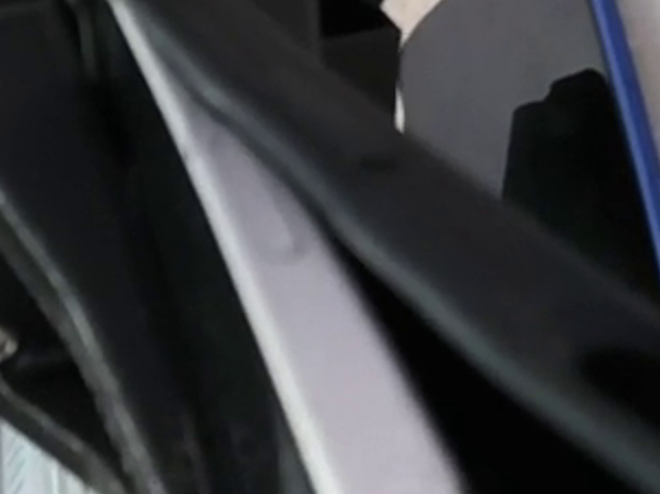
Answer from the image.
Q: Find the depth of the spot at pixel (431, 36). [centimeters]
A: approx. 29.2 cm
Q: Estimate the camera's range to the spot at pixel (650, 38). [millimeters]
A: approx. 234 mm
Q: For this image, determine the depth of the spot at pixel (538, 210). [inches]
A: approx. 9.3 in
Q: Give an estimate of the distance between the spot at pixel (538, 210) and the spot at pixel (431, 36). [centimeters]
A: approx. 7.5 cm
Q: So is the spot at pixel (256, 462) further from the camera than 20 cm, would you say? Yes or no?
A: no
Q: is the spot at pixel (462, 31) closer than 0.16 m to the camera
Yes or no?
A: no
